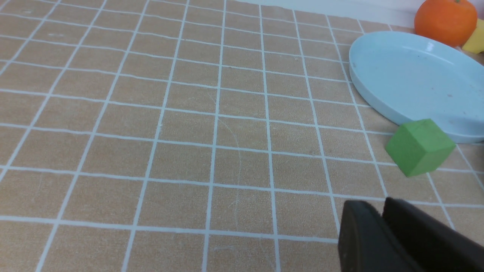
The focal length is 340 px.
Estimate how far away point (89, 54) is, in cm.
33.7
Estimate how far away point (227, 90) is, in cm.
33.6
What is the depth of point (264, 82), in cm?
35.6
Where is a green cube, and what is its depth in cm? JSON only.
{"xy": [419, 146], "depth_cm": 27.9}
